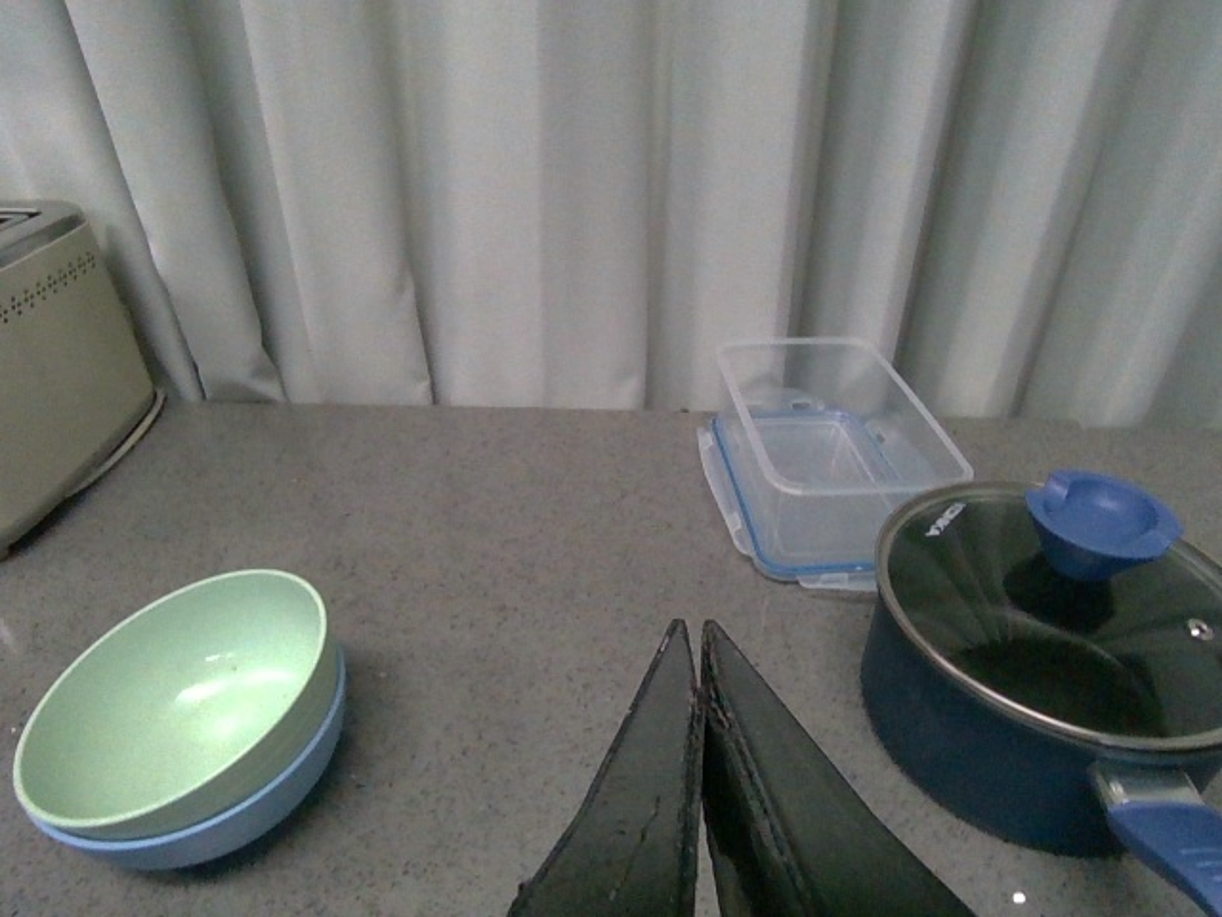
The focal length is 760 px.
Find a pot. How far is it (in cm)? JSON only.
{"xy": [1020, 725], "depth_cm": 30.3}
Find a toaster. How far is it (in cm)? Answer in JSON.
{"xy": [79, 392], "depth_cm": 57.5}
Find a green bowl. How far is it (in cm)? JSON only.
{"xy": [180, 715], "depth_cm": 38.8}
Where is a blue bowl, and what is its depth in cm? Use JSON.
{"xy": [226, 831], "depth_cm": 31.1}
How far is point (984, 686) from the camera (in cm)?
30.9
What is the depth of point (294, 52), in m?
0.515
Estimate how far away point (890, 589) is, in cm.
36.6
